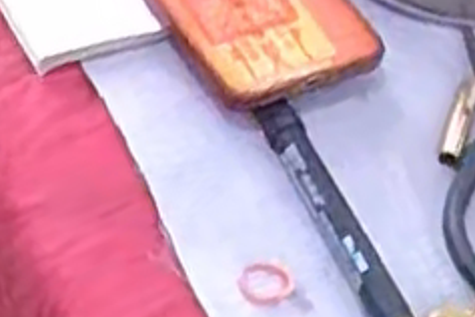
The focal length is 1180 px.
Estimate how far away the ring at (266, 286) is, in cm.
45.7
